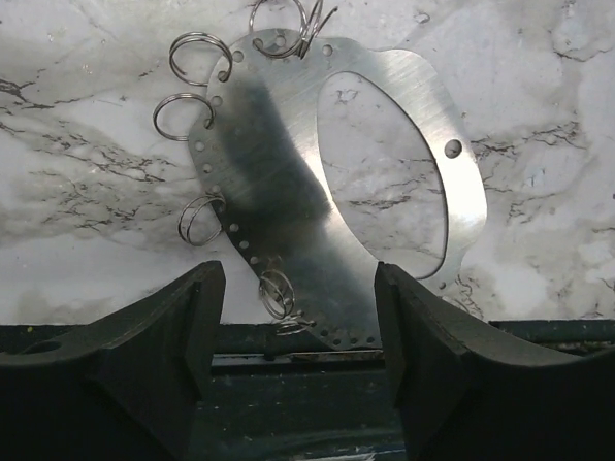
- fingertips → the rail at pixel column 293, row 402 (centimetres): 11
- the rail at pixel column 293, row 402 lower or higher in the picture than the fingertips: lower
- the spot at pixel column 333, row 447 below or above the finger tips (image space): below
